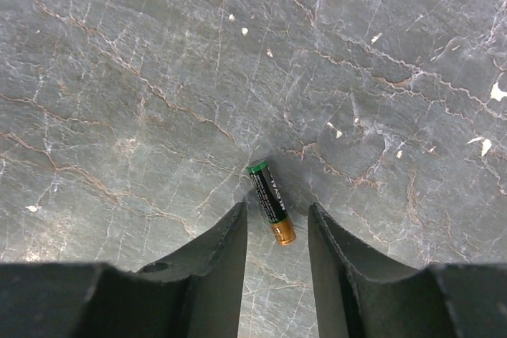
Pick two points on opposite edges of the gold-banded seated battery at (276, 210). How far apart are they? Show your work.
Real size: about 4.3 cm
Edge pixels: (256, 161), (289, 242)
Apparent size = sqrt((289 - 256)^2 + (242 - 161)^2) = 87 px
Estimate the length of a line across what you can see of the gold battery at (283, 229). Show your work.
Real size: about 1.2 cm
Edge pixels: (280, 221), (288, 243)
Apparent size = sqrt((288 - 280)^2 + (243 - 221)^2) = 23 px
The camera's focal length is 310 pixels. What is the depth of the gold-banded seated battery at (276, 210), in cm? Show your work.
Distance from the camera = focal length * real size / apparent size = 310 * 4.3 / 87 = 15.3 cm
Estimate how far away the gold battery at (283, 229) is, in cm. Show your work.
Distance from the camera = focal length * real size / apparent size = 310 * 1.2 / 23 = 16.2 cm
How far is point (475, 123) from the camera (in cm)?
14.5
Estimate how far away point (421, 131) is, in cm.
14.5
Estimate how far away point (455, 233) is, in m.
0.162
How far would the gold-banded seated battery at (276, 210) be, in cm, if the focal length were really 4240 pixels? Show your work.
Distance from the camera = focal length * real size / apparent size = 4240 * 4.3 / 87 = 209.6 cm
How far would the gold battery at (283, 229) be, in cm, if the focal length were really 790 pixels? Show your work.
Distance from the camera = focal length * real size / apparent size = 790 * 1.2 / 23 = 41.2 cm
